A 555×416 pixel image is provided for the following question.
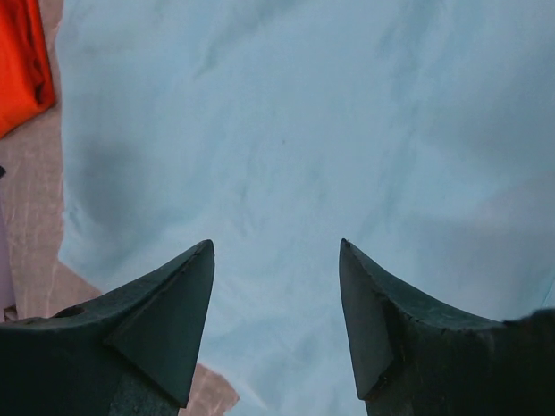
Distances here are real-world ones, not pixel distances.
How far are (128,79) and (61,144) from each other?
186 millimetres

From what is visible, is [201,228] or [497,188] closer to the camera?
[497,188]

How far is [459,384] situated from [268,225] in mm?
267

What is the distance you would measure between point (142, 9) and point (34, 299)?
57.8 cm

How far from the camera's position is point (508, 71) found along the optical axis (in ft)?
0.637

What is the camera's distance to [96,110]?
43.2cm

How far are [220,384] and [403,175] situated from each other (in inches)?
12.23

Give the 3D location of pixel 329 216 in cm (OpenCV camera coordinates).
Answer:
(4.1, 0.7, 27.7)

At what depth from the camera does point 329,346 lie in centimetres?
30.1

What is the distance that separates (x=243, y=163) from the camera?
12.45 inches

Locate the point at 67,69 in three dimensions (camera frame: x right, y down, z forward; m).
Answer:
(-0.269, -0.178, 0.452)

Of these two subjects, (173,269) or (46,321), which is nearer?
(46,321)

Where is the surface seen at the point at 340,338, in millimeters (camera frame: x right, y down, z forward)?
(53, 110, 293)

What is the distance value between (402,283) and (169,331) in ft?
0.213

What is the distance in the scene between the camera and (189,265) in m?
0.114

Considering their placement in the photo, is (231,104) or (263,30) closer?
(263,30)

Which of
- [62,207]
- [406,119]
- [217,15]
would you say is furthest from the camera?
[62,207]

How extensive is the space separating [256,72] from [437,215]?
18.1 cm

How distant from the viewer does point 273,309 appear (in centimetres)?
32.9

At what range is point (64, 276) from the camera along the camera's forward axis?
569 mm

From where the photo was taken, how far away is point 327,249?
284 millimetres

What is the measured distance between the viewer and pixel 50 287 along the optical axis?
610 mm

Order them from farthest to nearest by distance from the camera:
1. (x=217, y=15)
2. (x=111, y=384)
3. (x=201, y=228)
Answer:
(x=201, y=228) → (x=217, y=15) → (x=111, y=384)
